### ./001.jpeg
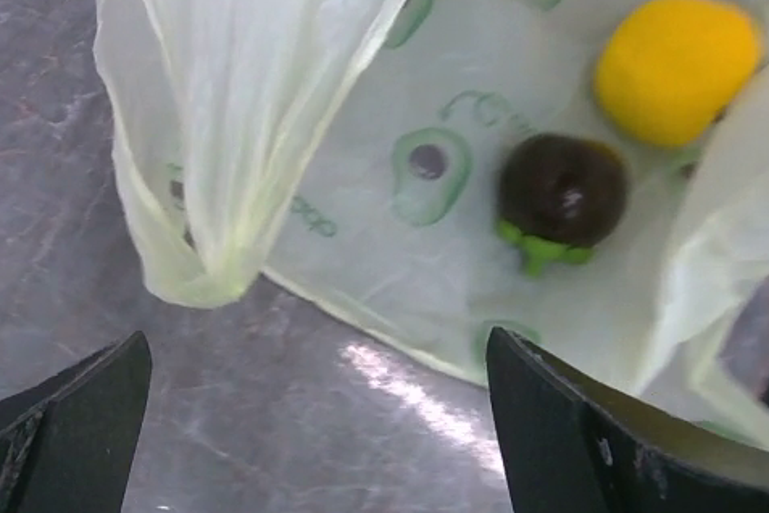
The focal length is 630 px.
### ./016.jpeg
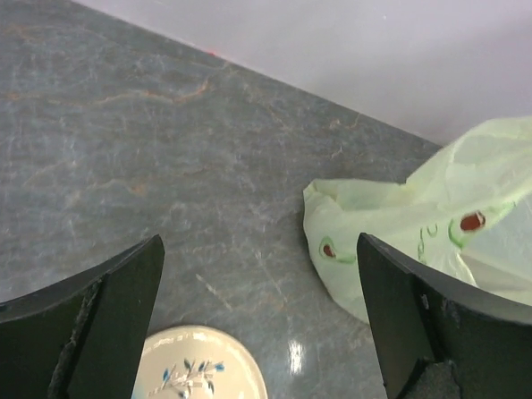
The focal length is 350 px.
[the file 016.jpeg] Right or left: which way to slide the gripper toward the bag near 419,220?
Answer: right
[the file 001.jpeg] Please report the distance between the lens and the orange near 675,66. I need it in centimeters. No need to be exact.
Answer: 33
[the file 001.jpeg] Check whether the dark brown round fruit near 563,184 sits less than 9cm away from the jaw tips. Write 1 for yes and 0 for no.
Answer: 0
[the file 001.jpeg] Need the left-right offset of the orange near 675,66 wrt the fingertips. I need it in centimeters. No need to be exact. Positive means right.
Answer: 19
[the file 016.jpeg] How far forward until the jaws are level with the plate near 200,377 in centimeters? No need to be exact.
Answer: 2
